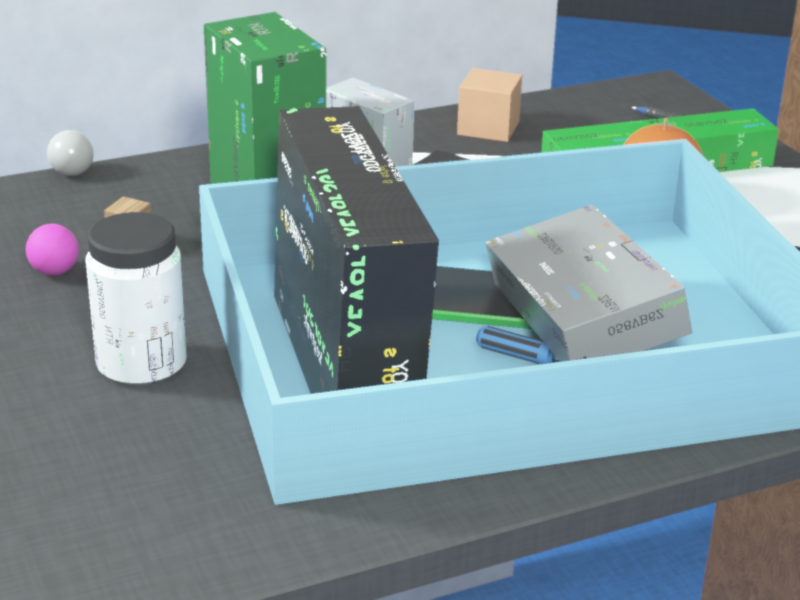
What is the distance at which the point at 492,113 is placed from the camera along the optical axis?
1.396 meters

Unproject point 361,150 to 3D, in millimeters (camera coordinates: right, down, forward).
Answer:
(-26, -100, 1013)

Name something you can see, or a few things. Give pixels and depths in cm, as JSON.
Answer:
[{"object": "box", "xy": [350, 254], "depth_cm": 89.6}]

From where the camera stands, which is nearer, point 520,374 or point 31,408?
point 520,374

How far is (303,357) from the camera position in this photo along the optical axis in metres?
1.044

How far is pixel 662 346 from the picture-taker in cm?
109.6

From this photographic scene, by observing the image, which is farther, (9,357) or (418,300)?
(9,357)

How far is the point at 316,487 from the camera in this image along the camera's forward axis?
935 mm

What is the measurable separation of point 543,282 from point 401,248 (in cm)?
18.4

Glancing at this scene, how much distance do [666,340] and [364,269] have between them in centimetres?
23.4

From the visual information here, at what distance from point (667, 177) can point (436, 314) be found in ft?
0.842

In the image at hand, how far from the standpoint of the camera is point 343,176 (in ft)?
3.202

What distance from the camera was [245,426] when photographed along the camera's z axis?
3.302ft

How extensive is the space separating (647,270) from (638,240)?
0.671 feet

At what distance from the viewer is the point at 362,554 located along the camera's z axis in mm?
897

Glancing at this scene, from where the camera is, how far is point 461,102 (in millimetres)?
1400

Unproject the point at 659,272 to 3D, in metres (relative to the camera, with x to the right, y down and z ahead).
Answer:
(0.177, -0.019, 1.028)

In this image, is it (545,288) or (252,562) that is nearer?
(252,562)
